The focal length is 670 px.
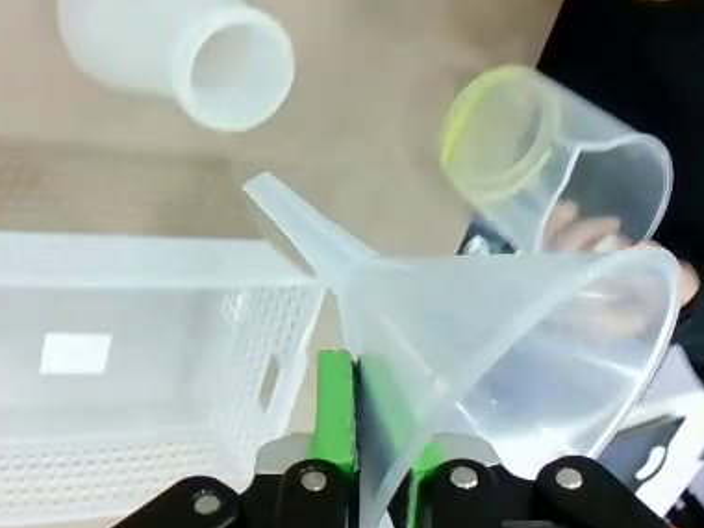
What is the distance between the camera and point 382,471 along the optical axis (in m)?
0.115

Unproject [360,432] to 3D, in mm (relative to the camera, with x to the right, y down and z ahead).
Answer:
(2, 33, 130)

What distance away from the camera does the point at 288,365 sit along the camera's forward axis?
0.485 meters

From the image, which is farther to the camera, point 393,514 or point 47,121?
point 47,121

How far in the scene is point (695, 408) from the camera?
4.118 ft

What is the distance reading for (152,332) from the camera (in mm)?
492

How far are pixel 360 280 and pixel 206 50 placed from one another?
0.457 ft

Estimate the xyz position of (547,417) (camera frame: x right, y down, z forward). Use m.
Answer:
(0.050, 0.040, 0.166)

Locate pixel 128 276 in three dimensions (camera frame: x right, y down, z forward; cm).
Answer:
(-13.2, 0.8, 38.1)

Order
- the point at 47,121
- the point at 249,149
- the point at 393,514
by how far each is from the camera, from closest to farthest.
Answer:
the point at 393,514 → the point at 47,121 → the point at 249,149

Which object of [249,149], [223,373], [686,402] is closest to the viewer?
[249,149]

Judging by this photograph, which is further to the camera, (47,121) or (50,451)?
(50,451)

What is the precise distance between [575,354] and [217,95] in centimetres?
16.9

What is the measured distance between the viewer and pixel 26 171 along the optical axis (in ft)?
1.251

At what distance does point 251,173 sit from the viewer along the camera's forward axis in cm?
46.6

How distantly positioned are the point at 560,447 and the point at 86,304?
1.229 ft

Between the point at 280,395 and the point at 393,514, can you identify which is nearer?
the point at 393,514

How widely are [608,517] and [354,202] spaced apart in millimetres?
442

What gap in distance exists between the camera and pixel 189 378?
21.00 inches

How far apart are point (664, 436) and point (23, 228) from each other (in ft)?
4.016

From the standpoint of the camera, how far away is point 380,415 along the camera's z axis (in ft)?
0.404

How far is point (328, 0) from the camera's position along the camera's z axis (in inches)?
16.78

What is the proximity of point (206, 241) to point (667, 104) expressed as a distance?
391mm
